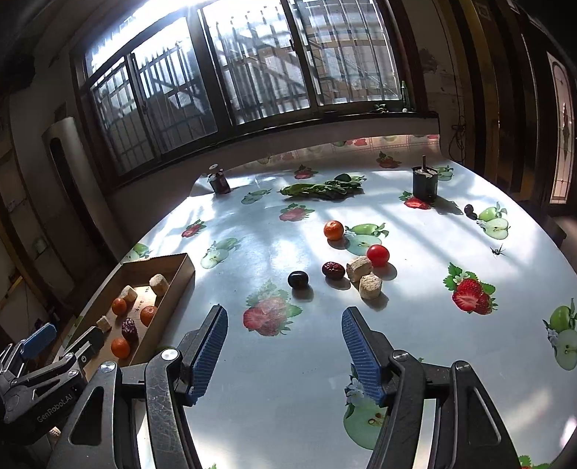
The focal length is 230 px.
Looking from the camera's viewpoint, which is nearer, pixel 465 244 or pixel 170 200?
pixel 465 244

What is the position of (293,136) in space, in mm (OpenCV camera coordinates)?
(34, -590, 1283)

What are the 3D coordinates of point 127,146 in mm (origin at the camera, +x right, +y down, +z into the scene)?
(-1478, -847, 1604)

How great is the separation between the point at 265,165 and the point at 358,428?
768 millimetres

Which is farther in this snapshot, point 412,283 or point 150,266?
point 150,266

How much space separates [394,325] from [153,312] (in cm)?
32.2

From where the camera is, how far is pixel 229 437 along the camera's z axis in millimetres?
143

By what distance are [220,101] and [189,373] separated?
165.4 centimetres

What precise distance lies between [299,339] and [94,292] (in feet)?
5.431

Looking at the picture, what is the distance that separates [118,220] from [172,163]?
93.1 cm

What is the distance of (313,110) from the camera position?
1.292 metres

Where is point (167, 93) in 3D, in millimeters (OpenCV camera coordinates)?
(-907, -1098, 1301)

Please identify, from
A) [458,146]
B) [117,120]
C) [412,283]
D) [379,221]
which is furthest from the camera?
[117,120]

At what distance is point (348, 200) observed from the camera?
1.597 ft

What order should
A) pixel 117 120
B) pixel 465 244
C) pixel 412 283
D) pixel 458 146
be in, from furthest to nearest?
pixel 117 120 > pixel 458 146 > pixel 465 244 > pixel 412 283

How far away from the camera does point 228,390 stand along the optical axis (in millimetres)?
190

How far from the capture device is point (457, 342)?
0.554 ft

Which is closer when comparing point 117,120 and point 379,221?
point 379,221

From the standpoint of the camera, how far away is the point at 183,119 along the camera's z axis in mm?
1452

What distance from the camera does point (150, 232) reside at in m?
0.564

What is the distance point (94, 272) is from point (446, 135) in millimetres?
2597

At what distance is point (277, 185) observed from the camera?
675mm

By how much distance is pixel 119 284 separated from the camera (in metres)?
0.390
